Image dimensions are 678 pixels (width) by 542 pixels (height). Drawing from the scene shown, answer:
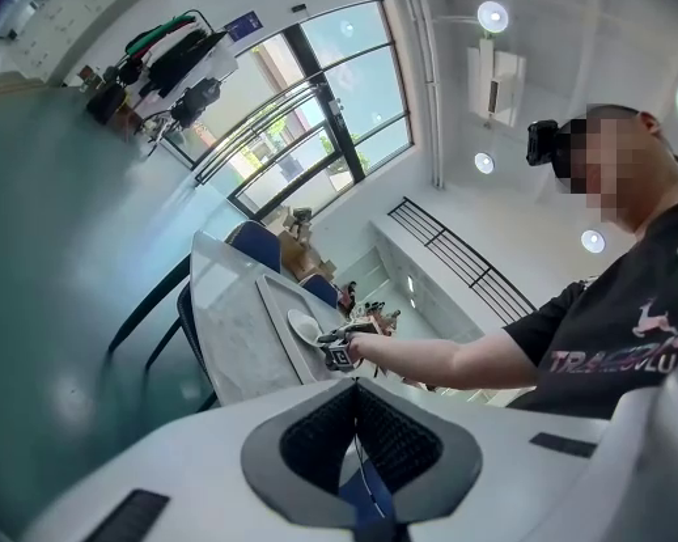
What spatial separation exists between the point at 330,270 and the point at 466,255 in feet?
11.409

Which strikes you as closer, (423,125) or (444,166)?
(423,125)

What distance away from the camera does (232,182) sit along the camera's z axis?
333.6cm

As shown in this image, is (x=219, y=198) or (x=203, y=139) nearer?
(x=203, y=139)

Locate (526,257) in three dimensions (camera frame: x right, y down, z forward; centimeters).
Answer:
(414.5, -35.1, 334.2)

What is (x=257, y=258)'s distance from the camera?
0.782 meters

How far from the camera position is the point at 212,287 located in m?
0.407

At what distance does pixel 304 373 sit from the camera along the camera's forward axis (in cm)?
43.8

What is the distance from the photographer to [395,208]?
5469 mm

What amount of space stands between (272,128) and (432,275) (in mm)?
4358

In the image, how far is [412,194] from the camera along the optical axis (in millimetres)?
5425

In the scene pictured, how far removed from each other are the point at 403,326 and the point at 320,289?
5139 millimetres

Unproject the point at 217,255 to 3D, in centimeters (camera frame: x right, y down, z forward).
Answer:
(-34.2, -4.4, 51.7)

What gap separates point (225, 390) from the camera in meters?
0.250

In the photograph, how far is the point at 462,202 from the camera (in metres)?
4.618

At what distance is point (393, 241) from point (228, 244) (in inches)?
186.08

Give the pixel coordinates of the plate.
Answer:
[304,326]

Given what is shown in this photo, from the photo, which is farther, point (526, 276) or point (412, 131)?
point (412, 131)
